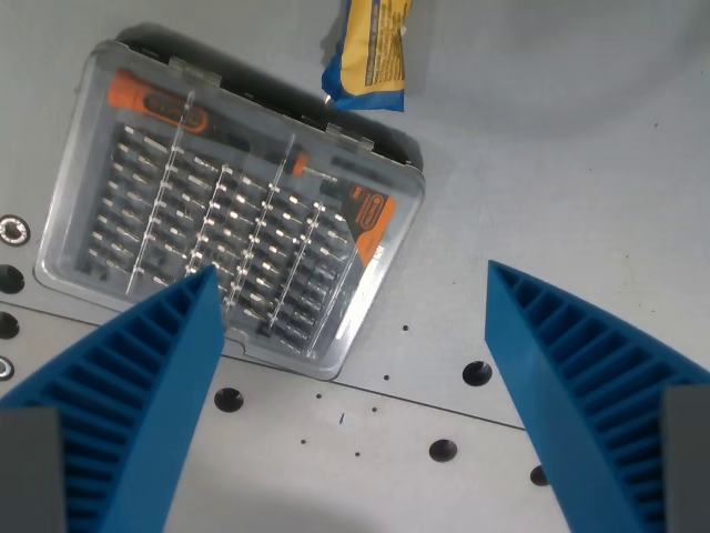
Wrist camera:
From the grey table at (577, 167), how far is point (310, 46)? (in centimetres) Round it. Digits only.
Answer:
15
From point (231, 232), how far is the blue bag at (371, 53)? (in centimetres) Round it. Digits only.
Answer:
12
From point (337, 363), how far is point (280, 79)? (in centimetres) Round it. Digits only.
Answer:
16
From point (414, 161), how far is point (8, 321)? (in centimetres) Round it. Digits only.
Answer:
25
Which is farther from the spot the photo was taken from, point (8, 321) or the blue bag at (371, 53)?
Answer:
point (8, 321)
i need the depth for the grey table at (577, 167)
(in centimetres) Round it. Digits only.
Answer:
36
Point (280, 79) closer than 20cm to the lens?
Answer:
no
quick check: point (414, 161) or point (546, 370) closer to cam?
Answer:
point (546, 370)
